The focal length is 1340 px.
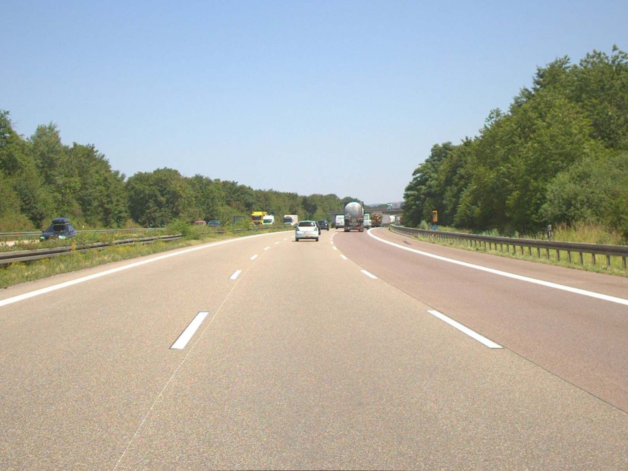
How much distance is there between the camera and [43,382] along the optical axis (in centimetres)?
1280

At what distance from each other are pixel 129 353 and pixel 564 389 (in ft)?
18.0

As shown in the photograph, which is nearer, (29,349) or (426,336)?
(29,349)

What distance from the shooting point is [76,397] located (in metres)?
11.8

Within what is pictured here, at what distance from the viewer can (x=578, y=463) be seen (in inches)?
338

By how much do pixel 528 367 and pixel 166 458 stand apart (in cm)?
629

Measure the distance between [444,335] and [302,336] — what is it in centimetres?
190

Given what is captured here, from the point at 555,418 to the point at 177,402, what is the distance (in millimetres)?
3161

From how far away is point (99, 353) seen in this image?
1556 centimetres

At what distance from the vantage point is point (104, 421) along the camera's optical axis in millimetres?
10256

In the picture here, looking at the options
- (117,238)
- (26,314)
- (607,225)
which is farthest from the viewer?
(607,225)

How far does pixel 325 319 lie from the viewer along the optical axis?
2104cm

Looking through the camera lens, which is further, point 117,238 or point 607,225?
point 607,225

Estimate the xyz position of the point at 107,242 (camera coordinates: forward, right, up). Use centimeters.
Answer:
(5363, -826, -29)

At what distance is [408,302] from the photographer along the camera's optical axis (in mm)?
25258

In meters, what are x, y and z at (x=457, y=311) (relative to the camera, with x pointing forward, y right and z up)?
(22.68, 2.42, -1.28)

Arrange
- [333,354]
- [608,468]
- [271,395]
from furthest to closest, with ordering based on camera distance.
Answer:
[333,354], [271,395], [608,468]

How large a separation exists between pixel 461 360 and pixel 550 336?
3.38 m

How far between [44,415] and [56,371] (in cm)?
311

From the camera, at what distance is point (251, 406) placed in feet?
36.2

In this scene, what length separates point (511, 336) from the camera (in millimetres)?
18049

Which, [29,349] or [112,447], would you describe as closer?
[112,447]

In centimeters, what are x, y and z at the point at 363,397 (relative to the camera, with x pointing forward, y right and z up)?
(1168, 43, -140)
